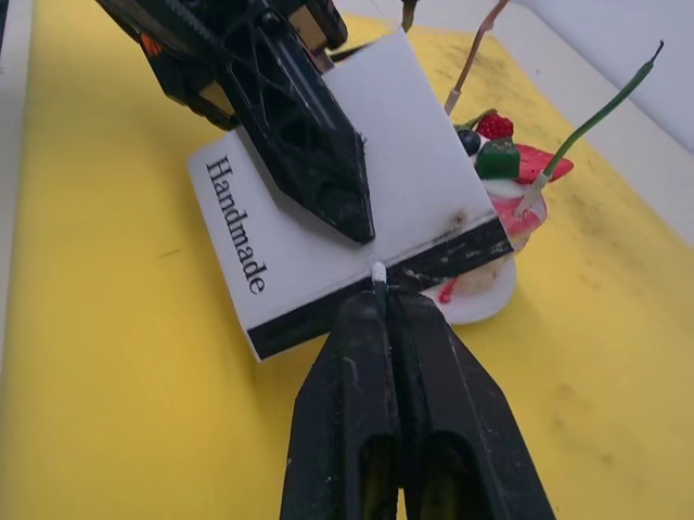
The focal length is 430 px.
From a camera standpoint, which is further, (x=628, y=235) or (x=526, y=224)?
(x=628, y=235)

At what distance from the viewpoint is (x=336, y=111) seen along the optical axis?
0.406 feet

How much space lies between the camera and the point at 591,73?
2.220 ft

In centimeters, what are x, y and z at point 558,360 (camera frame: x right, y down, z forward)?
(12.3, 6.0, 24.5)

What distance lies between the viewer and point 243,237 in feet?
0.451

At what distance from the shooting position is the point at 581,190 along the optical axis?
0.386 meters

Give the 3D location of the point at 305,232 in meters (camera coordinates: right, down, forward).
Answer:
(-0.013, -0.007, 0.130)

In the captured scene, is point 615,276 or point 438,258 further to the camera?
point 615,276

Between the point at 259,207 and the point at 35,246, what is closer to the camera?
the point at 259,207

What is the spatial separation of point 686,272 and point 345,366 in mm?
412

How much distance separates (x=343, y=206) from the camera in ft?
0.400

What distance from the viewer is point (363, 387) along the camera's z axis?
64 mm

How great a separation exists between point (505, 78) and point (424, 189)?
1.502 feet

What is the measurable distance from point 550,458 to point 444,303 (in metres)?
0.090

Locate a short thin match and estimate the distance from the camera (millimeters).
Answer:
(376, 272), 114 millimeters

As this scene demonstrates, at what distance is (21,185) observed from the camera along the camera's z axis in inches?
8.33

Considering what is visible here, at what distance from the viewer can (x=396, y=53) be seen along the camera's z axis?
0.128 meters

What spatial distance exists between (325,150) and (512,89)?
17.59 inches
